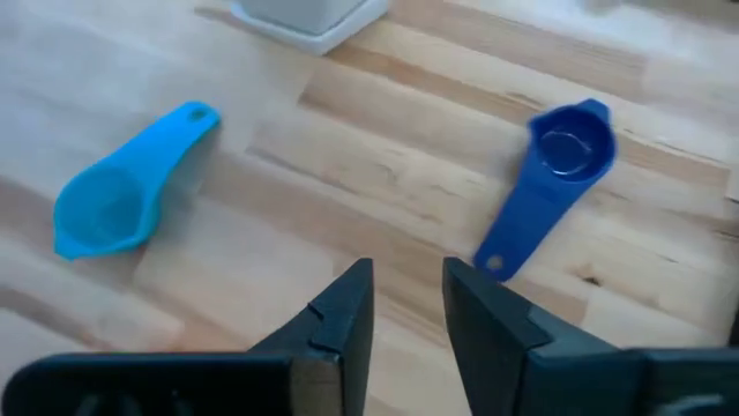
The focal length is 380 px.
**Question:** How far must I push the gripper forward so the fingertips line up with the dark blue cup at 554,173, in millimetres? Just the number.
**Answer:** 142

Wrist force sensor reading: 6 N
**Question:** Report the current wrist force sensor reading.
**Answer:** The wrist force sensor reads 6 N.

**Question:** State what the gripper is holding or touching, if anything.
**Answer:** Nothing

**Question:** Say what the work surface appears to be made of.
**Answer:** The surface appears to be made of wood.

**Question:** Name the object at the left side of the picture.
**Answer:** A light blue measuring scoop

